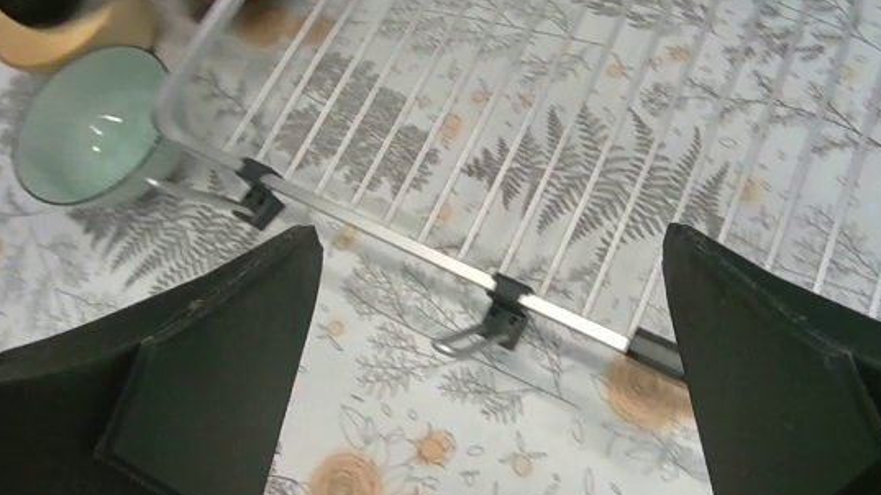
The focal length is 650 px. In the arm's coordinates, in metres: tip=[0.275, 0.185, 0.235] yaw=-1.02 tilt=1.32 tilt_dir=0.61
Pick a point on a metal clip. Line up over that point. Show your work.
Metal clip: at (504, 322)
Spot straight below the gripper: (575, 367)
Offset right in the image ≈ -0.027 m
Offset up in the image ≈ 0.015 m
Image right, in the arm's axes = (cos(yaw), sin(yaw)) = (cos(-1.02), sin(-1.02)) = (0.523, -0.852)
Image up, in the arm's axes = (-sin(yaw), cos(yaw)) = (0.852, 0.523)
Move = offset right × image right + offset up × image up = -0.027 × (0.523, -0.852) + 0.015 × (0.852, 0.523) = (-0.001, 0.031) m
New position = tip + move = (0.275, 0.185) + (-0.001, 0.031) = (0.274, 0.216) m
Length of the move = √((-0.001)² + 0.031²) = 0.031 m
Lined up already (within 0.02 m)? 0.031 ≥ 0.02, so no
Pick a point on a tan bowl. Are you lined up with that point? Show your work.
Tan bowl: at (125, 20)
Spot straight below the gripper: (575, 367)
Offset right in the image ≈ -0.293 m
Offset up in the image ≈ 0.226 m
Image right, in the arm's axes = (cos(yaw), sin(yaw)) = (cos(-1.02), sin(-1.02)) = (0.523, -0.852)
Image up, in the arm's axes = (-sin(yaw), cos(yaw)) = (0.852, 0.523)
Move = offset right × image right + offset up × image up = -0.293 × (0.523, -0.852) + 0.226 × (0.852, 0.523) = (0.039, 0.368) m
New position = tip + move = (0.275, 0.185) + (0.039, 0.368) = (0.314, 0.553) m
Length of the move = √(0.039² + 0.368²) = 0.370 m
Lined up (within 0.02 m)? 0.370 ≥ 0.02, so no
